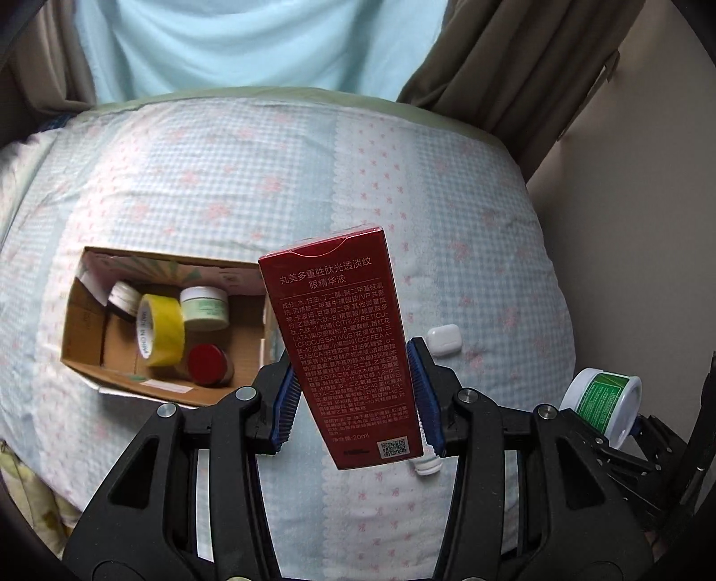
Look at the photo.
For my lab report, what is the width of the box at (331, 289) in cm? Just the number.
3.9
From this vantage point, how far off is the box at (331, 289) in cm? Just the number.
8.6
